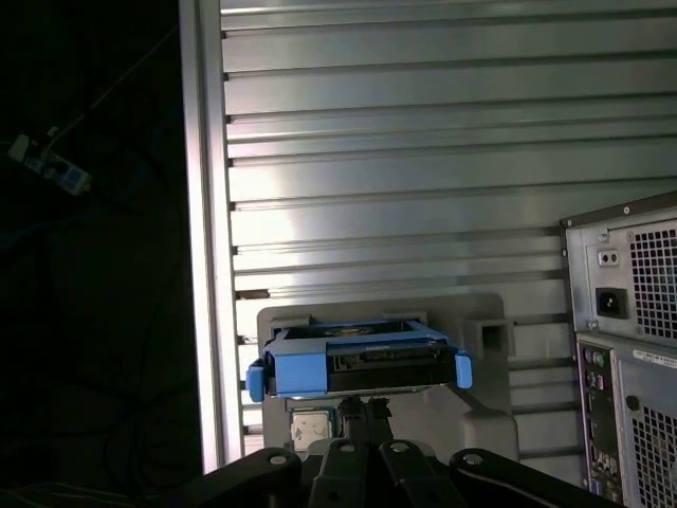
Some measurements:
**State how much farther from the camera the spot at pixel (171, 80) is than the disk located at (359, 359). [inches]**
39.0 inches

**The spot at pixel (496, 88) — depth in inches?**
15.1 inches

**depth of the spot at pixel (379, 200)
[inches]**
14.9 inches

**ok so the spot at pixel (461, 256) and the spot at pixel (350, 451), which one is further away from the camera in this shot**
the spot at pixel (461, 256)

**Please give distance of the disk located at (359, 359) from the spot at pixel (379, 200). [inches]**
7.6 inches

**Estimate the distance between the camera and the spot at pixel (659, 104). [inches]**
15.2 inches

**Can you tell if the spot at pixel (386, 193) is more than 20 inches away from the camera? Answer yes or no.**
no

